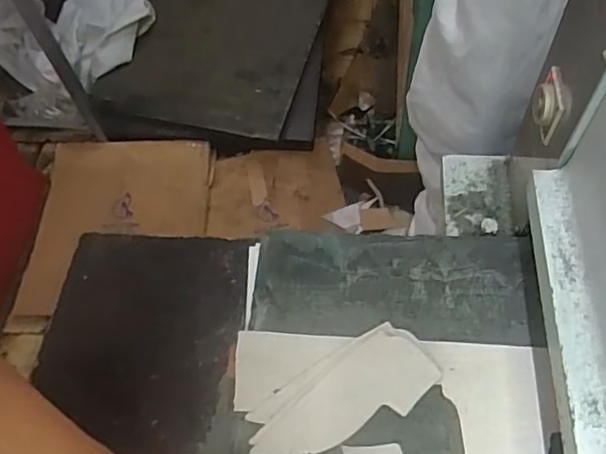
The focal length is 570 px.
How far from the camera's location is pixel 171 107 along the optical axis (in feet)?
6.139

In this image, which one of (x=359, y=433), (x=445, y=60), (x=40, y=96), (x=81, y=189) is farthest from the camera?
(x=40, y=96)

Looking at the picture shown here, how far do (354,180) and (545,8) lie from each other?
105.0 centimetres

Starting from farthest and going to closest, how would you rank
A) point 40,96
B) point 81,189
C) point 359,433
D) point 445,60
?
1. point 40,96
2. point 81,189
3. point 445,60
4. point 359,433

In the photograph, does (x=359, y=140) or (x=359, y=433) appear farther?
(x=359, y=140)

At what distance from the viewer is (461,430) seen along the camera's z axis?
45.3 cm

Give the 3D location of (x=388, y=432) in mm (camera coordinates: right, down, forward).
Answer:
(68, 159, 455)

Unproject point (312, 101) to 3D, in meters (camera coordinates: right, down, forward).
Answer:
(0.037, -0.461, 2.068)

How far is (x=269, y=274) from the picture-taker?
0.534m

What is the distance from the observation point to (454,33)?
910mm

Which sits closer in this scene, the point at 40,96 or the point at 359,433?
the point at 359,433

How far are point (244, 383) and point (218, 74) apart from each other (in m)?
1.639

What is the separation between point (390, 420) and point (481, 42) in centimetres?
60.1

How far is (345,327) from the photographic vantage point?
0.496 m

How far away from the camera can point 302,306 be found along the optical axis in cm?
51.5

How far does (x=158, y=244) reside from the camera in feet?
1.901

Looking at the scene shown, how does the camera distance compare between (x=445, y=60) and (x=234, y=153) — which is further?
(x=234, y=153)

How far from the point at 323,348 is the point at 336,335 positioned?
0.052 ft

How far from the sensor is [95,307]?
55.3cm

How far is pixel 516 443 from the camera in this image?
0.439 m

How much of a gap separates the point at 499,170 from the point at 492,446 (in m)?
0.294

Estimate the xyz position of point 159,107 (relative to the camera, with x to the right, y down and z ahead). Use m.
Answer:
(-0.452, -0.386, 1.878)

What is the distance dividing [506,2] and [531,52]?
80mm
